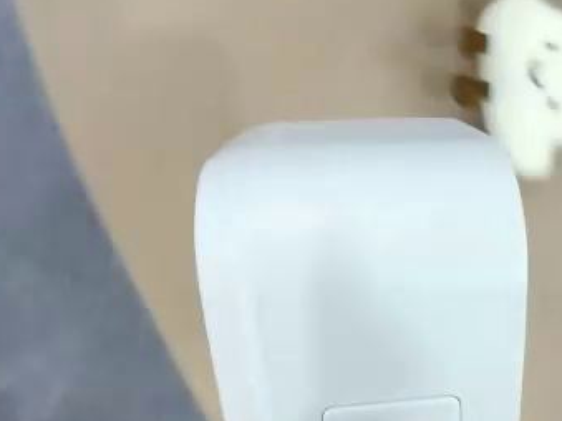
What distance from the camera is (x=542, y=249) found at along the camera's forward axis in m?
0.338

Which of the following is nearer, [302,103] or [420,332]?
[420,332]

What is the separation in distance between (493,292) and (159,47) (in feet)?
0.883

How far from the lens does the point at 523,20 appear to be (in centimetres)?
29.7

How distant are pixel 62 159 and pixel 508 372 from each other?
121.1 centimetres

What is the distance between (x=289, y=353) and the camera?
3.66 inches

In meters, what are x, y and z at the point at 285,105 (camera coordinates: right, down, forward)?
(0.002, -0.057, 0.324)

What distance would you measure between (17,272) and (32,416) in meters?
0.300

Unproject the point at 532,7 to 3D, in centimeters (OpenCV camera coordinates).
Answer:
(13.4, -11.5, 29.8)

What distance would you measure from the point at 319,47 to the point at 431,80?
0.067 m

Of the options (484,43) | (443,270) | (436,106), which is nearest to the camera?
(443,270)

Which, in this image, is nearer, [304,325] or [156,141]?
[304,325]

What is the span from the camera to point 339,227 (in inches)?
3.52

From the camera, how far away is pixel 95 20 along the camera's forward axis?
0.314 meters

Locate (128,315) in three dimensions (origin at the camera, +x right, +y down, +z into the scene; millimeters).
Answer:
(-314, 207, 1187)

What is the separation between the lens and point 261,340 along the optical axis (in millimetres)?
93

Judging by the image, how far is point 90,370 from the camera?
3.845 feet

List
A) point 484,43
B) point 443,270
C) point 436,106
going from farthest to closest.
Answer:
point 436,106, point 484,43, point 443,270

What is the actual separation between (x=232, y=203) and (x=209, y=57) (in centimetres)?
24.5

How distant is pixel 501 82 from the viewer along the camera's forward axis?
11.86 inches

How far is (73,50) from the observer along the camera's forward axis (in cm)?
31.3
